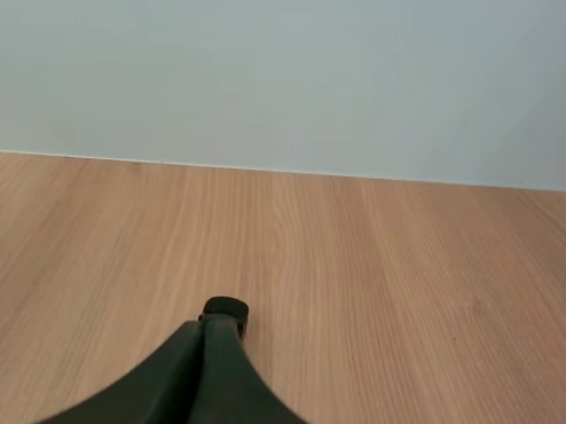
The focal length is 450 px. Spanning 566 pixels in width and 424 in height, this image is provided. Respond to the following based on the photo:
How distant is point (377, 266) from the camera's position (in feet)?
1.101

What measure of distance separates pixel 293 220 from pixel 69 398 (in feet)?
0.693

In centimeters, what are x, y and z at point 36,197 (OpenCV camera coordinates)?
(-20.8, -1.2, 36.2)

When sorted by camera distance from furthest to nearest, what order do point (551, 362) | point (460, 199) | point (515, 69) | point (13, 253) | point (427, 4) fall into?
1. point (460, 199)
2. point (515, 69)
3. point (427, 4)
4. point (13, 253)
5. point (551, 362)

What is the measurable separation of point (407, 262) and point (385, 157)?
4.98 inches

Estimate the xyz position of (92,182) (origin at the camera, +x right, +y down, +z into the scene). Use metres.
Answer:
(-0.171, -0.026, 0.388)

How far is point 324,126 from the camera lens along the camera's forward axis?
16.13 inches

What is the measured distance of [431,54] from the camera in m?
0.374

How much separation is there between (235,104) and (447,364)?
0.873ft

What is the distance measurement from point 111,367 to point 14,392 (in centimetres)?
4.9

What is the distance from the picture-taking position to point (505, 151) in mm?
431

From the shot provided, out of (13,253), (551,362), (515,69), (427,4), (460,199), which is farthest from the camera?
(460,199)

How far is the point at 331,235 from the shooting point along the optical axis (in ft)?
1.183

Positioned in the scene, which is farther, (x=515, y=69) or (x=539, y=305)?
(x=515, y=69)

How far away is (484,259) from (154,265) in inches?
9.96

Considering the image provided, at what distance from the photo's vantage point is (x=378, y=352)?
270mm

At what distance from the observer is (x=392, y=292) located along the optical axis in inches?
12.36

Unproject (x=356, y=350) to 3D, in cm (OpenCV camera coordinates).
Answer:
(4.4, 8.4, 27.0)

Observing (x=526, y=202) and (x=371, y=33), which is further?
(x=526, y=202)

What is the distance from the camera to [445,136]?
0.419m

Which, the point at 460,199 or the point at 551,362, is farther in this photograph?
the point at 460,199

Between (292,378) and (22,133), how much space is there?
0.341m

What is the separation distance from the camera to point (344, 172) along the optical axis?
1.438 ft
